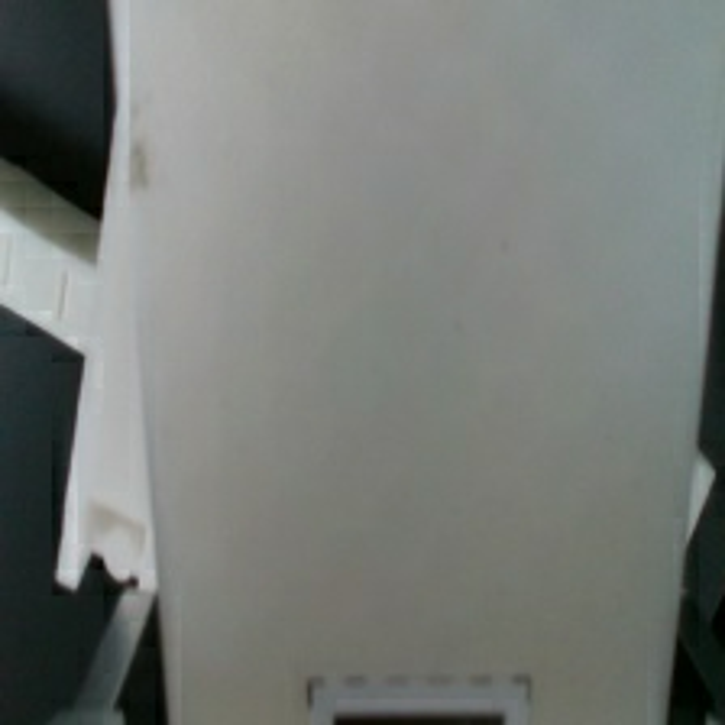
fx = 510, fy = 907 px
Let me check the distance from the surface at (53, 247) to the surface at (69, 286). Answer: About 1.0cm.
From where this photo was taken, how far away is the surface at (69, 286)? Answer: About 19.3cm.
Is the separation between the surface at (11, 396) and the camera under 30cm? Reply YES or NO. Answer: YES.
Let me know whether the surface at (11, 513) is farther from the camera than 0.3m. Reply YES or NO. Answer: NO.
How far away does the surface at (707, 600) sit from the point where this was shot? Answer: About 27.4cm.
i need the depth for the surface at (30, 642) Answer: About 24.8cm.
